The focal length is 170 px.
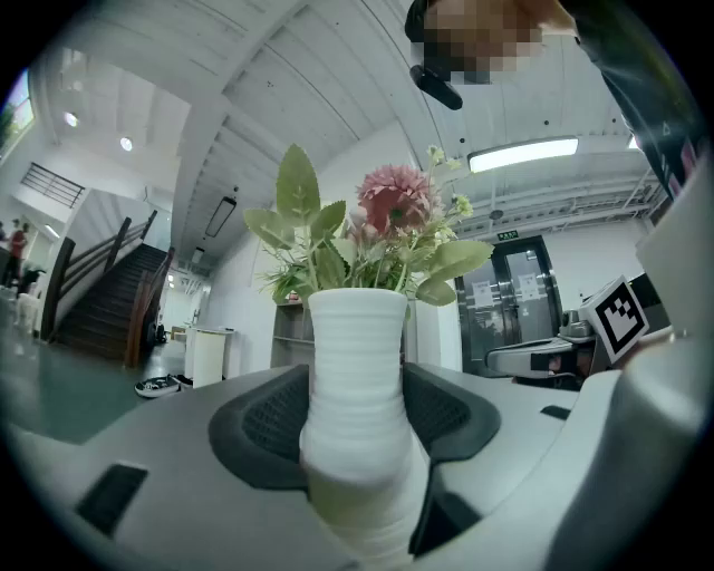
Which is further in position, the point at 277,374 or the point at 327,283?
the point at 327,283

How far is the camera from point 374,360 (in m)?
0.078

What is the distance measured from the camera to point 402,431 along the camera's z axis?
69 mm

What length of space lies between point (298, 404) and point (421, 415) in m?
0.064

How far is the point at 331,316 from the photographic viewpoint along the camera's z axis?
0.264 ft

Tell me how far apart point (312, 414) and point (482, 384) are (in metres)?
0.085

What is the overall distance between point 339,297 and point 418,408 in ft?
0.231

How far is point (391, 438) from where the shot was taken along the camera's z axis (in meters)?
0.065

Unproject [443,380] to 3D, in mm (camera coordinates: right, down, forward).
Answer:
(40, 45, 67)

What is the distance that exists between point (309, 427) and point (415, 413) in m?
0.057

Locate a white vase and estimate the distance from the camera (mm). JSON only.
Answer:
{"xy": [357, 369], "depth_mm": 76}

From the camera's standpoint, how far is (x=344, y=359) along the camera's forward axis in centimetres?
7.7

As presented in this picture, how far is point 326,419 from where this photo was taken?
0.071 metres

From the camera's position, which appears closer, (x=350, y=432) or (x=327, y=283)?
(x=350, y=432)

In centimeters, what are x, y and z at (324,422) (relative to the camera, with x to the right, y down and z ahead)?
(-1.7, 7.1, 7.1)

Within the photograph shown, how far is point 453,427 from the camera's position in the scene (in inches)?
1.90

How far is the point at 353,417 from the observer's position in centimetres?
6.9
